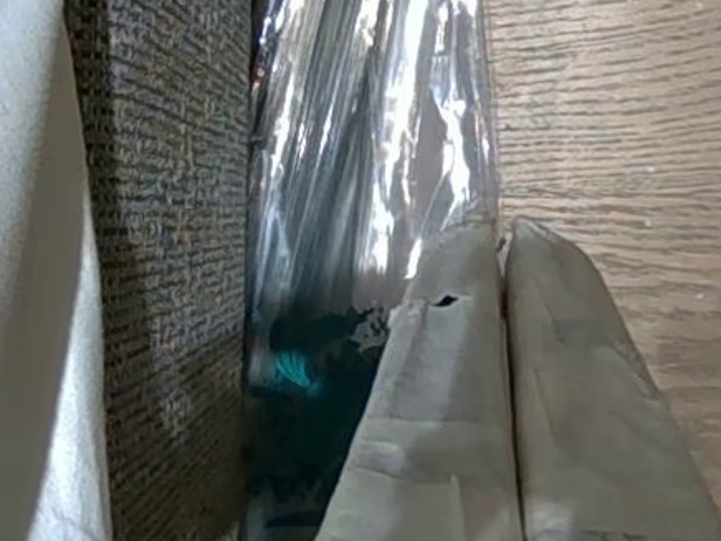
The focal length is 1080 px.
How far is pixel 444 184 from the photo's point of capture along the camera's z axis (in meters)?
0.496

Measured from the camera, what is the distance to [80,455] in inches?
8.24

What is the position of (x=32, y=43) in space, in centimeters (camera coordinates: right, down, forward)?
(-5.8, -4.0, 19.4)

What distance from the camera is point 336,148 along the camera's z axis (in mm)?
485

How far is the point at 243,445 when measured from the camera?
1.418 ft

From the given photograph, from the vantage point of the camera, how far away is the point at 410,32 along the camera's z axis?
0.493m

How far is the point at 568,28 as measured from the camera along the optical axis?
53.6 centimetres

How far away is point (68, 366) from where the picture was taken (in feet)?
0.686

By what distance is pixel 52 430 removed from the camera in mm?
201

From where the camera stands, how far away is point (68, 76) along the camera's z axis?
22.2 cm
